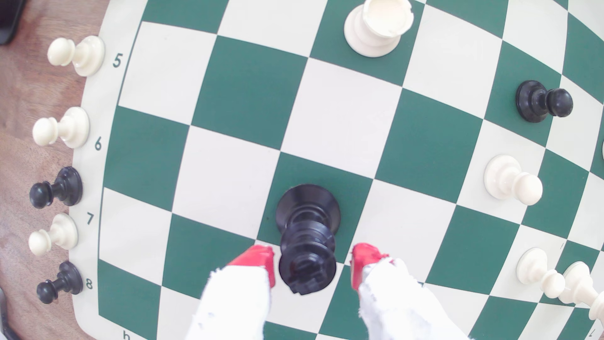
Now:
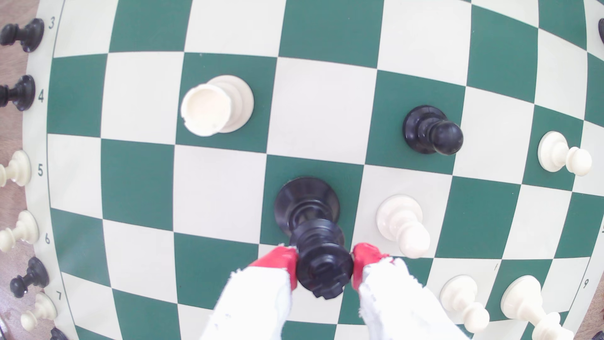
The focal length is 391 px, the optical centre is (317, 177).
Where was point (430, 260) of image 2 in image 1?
[517, 226]
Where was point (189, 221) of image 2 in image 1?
[302, 142]
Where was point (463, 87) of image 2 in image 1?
[560, 74]
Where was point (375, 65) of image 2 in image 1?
[501, 36]
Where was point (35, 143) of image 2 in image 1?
[120, 31]
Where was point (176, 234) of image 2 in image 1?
[281, 155]
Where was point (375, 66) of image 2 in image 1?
[500, 37]
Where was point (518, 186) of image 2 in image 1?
[587, 173]
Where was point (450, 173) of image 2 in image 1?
[544, 145]
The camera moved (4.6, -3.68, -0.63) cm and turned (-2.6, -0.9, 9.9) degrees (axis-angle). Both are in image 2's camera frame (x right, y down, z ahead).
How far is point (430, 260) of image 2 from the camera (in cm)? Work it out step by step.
Same point in image 1: (517, 226)
Lens distortion: too large to triangulate
Depth ≈ 15.9 cm
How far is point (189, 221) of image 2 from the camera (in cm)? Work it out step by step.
Same point in image 1: (302, 142)
Lens distortion: too large to triangulate
Depth ≈ 15.1 cm
